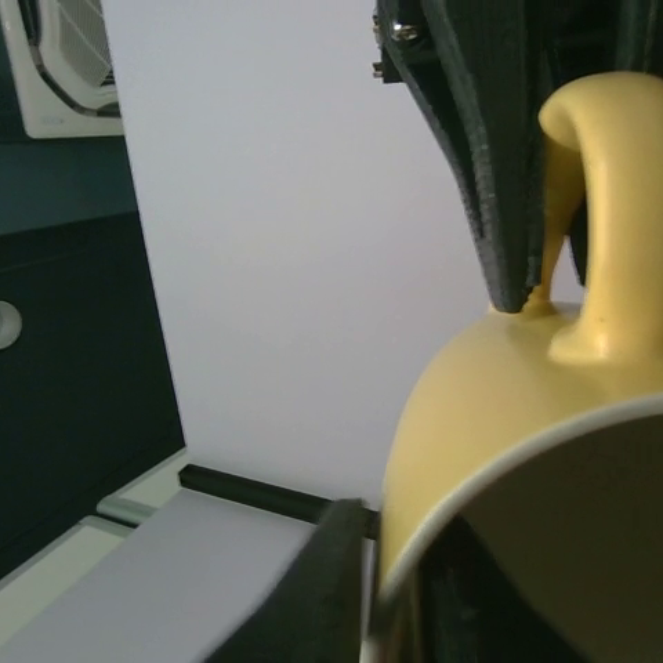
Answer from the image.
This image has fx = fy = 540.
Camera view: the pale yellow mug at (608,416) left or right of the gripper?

Right

